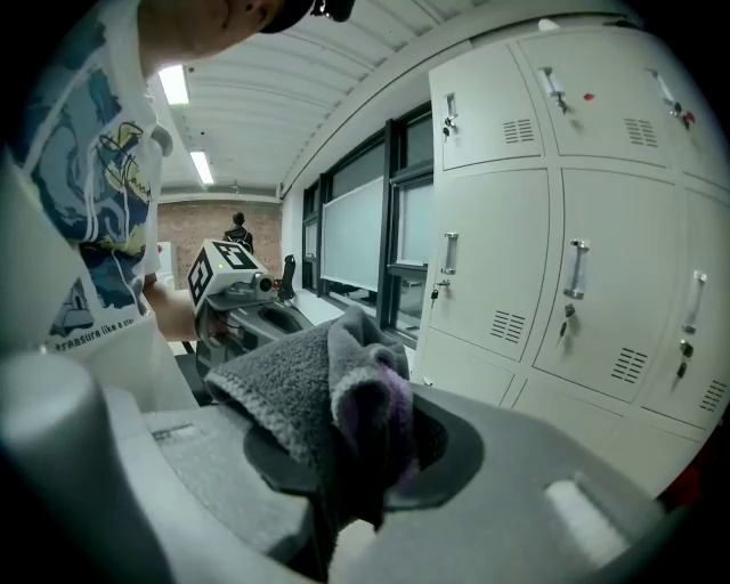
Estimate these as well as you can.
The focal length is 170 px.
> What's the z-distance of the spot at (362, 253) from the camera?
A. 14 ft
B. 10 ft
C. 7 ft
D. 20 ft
C
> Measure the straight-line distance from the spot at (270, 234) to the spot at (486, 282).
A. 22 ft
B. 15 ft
B
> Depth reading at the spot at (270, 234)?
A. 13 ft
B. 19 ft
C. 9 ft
A
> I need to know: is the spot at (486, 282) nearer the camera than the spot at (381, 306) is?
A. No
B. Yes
B
